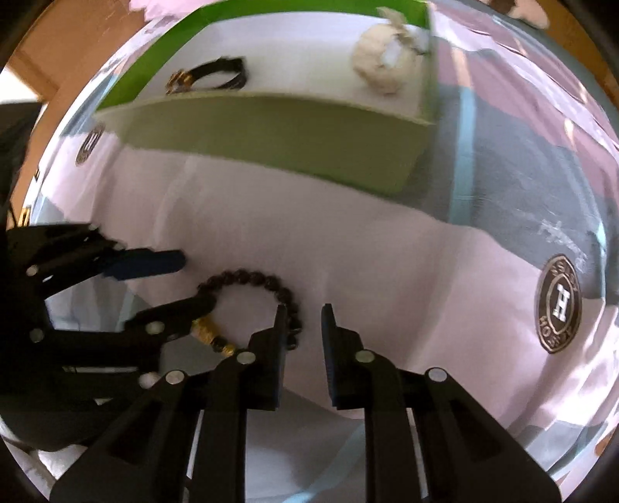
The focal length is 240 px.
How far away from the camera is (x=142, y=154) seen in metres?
0.190

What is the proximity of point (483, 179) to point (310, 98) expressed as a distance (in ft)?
0.465

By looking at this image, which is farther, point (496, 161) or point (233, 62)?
point (233, 62)

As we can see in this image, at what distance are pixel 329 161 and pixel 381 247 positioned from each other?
59 mm

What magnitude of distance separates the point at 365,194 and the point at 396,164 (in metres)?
0.040

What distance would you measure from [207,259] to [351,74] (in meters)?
0.203

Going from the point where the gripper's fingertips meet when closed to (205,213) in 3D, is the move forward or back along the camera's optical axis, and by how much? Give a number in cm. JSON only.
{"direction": "forward", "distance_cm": 3.3}

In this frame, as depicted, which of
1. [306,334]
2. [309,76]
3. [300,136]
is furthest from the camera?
[309,76]

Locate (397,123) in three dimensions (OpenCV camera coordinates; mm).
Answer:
(37, -51, 81)

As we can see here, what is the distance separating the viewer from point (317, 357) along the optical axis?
131mm

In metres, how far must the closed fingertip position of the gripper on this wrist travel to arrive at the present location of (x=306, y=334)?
0.013

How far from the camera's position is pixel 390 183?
129 mm

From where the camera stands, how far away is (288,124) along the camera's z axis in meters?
0.106

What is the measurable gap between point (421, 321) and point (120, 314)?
23.3 cm

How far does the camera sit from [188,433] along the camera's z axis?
0.049 metres

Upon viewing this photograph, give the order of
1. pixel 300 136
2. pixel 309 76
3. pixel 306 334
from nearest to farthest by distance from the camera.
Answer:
pixel 300 136 → pixel 306 334 → pixel 309 76

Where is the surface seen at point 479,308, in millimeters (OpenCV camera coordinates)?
(111, 36, 121)

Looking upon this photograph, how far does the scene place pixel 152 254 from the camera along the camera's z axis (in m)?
0.130

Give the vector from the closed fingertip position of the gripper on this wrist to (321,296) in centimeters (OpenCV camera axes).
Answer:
(0.8, -1.0, 0.9)

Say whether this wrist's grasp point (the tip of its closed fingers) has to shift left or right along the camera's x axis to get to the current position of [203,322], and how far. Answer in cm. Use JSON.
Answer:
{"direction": "left", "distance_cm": 6.7}

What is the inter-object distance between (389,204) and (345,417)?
5.38 inches

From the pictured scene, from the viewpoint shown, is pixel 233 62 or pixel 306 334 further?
pixel 233 62

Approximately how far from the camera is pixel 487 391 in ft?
0.347

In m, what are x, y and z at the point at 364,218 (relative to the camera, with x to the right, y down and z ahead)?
(0.036, -0.021, 0.144)

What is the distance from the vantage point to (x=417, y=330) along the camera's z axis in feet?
0.409

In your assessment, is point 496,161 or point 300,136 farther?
point 496,161

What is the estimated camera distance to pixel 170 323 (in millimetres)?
102
